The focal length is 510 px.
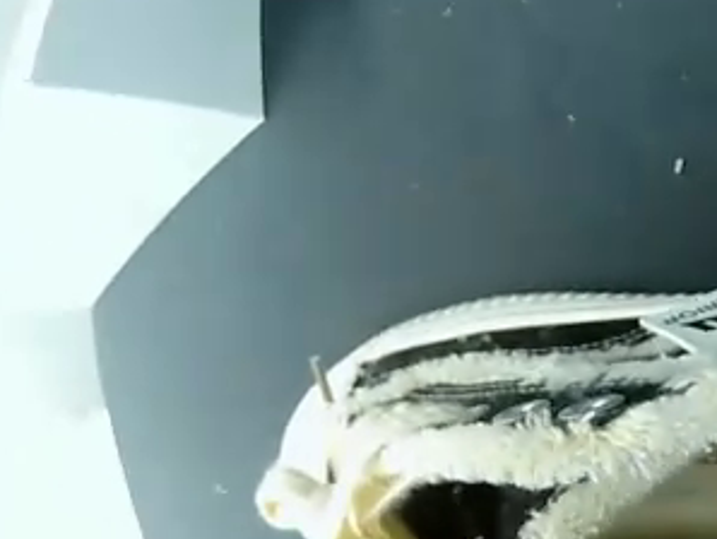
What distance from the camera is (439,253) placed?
0.198 meters

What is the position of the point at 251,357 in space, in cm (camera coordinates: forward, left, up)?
(28.8, 6.3, -4.8)

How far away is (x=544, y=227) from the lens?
16.7cm

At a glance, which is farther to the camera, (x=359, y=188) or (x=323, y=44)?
(x=323, y=44)

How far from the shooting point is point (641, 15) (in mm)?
143

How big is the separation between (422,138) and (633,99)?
3.42 inches

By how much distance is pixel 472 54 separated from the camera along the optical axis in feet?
0.627

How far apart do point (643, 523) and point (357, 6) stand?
0.259 meters

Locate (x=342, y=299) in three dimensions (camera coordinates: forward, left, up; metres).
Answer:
(0.235, 0.007, -0.014)

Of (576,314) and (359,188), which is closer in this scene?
(576,314)

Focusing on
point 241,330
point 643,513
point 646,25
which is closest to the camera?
point 643,513

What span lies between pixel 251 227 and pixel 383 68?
116mm

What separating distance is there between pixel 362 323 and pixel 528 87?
12.1 cm

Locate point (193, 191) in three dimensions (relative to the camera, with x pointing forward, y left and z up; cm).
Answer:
(34.0, 11.7, 5.6)

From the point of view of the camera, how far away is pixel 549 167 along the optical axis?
16.7 centimetres

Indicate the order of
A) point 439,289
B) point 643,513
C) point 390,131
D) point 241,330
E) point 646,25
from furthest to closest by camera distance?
point 241,330 > point 390,131 > point 439,289 > point 646,25 > point 643,513

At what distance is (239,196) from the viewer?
29.9 cm

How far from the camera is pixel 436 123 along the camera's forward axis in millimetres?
202

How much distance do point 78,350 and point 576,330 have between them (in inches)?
51.79

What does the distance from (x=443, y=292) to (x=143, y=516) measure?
0.451 metres

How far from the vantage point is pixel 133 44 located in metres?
0.230

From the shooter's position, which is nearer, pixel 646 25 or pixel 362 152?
pixel 646 25

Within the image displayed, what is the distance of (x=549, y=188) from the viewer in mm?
167
